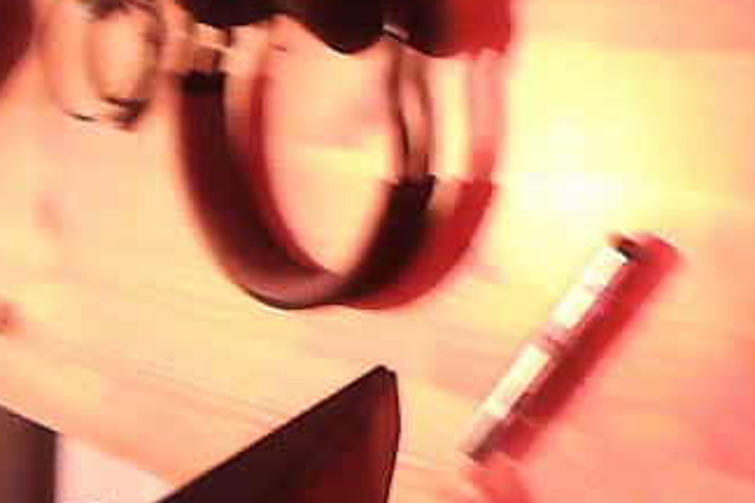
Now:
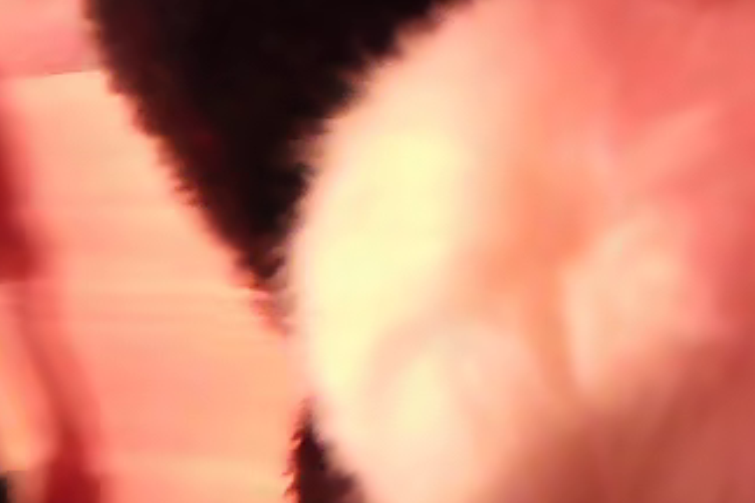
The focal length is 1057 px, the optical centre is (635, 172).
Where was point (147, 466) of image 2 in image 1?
[534, 178]
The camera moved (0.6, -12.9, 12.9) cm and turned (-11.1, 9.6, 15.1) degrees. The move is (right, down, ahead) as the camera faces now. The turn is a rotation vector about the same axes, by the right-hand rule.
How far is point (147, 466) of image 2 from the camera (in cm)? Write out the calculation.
In image 1: (534, 178)
Lens distortion: small
Without the rotation = (534, 178) rotated by (11.1, -9.6, -15.1) degrees = (327, 22)
Shift in y = 22 − 466 = -444 px
Pixels from centre = 22 − 172 = -150 px
Depth = (focal length × move down − pixels from centre × move ahead) / shift = (1057 × (-12.9) − (-150) × 12.9) / (-444) = (-13635.3 − (-1935)) / (-444) = -11700.3 / (-444) = 26.4 cm
